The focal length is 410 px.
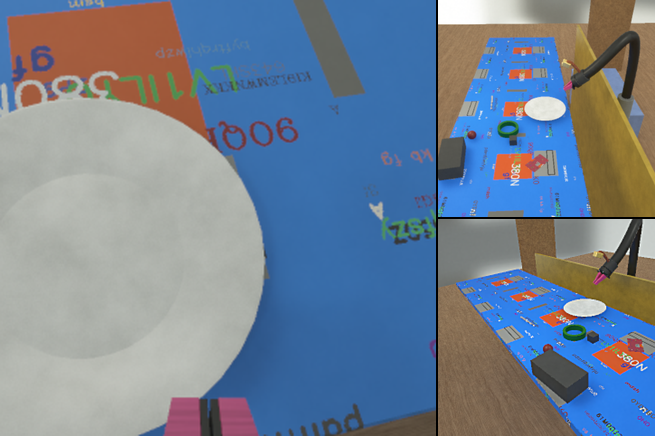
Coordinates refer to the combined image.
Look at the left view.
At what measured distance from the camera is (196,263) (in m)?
0.256

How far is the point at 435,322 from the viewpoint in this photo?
27.0 centimetres

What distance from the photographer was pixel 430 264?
0.288 meters

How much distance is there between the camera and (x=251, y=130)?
31.5 cm

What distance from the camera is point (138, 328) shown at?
0.235 m

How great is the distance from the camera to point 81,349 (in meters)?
0.225

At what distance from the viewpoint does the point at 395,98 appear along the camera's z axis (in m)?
0.349

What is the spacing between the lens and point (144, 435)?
21.4cm
